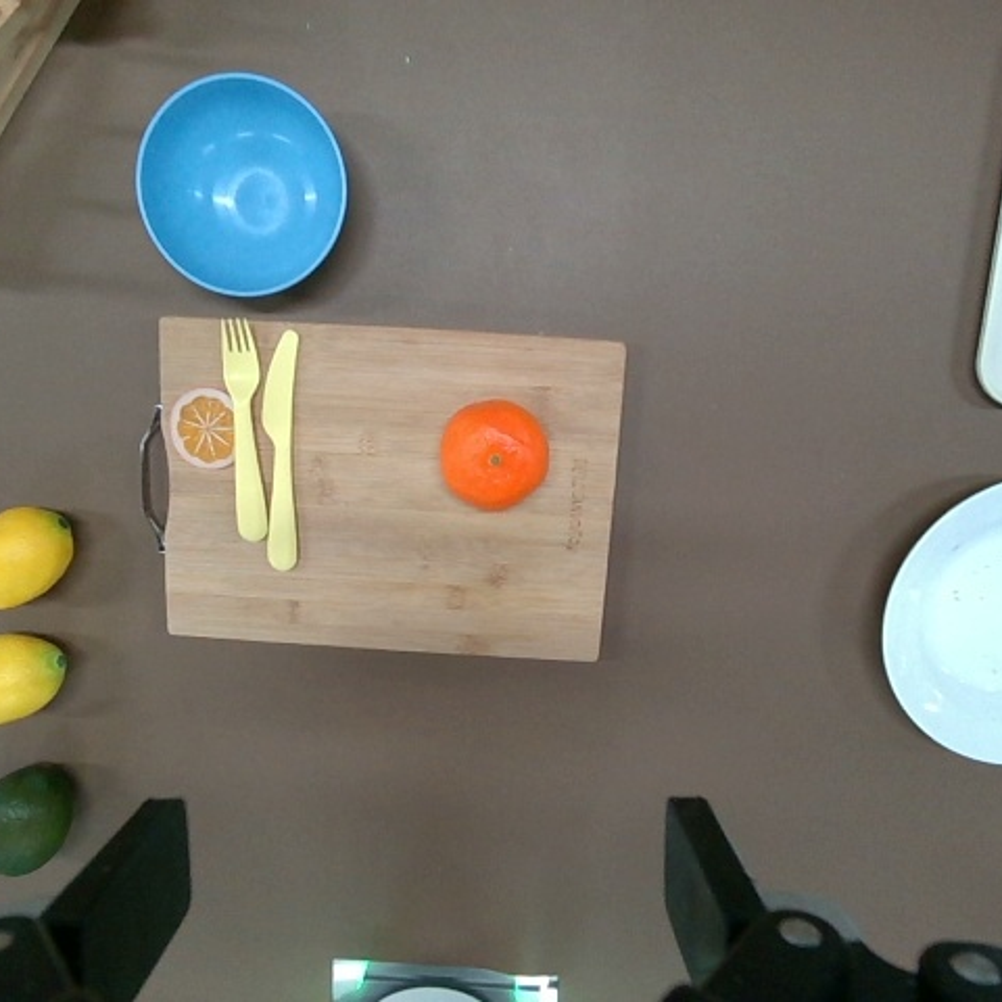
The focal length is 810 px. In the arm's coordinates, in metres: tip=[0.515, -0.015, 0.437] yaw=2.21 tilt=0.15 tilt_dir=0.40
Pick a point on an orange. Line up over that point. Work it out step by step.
Orange: pixel (495, 443)
Where the gripper would land: (484, 469)
Offset right in the image ≈ 0.008 m
Offset up in the image ≈ 0.017 m
Image right, in the arm's axes = (cos(yaw), sin(yaw)) = (cos(2.21), sin(2.21)) = (-0.597, 0.803)
Image up, in the arm's axes = (-sin(yaw), cos(yaw)) = (-0.803, -0.597)
Move = offset right × image right + offset up × image up = 0.008 × (-0.597, 0.803) + 0.017 × (-0.803, -0.597) = (-0.018, -0.004) m
New position = tip + move = (0.515, -0.015) + (-0.018, -0.004) = (0.497, -0.019) m
Distance to move = √((-0.018)² + (-0.004)²) = 0.018 m
Already lined up (within 0.02 m)? 0.018 < 0.02, so yes
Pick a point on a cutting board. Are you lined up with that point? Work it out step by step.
Cutting board: pixel (406, 568)
Where the gripper would land: (484, 469)
Offset right in the image ≈ -0.062 m
Offset up in the image ≈ -0.085 m
Image right, in the arm's axes = (cos(yaw), sin(yaw)) = (cos(2.21), sin(2.21)) = (-0.597, 0.803)
Image up, in the arm's axes = (-sin(yaw), cos(yaw)) = (-0.803, -0.597)
Move = offset right × image right + offset up × image up = -0.062 × (-0.597, 0.803) + (-0.085) × (-0.803, -0.597) = (0.105, 0.001) m
New position = tip + move = (0.515, -0.015) + (0.105, 0.001) = (0.620, -0.014) m
Distance to move = √(0.105² + 0.001²) = 0.105 m
Lined up (within 0.02 m)? 0.105 ≥ 0.02, so no
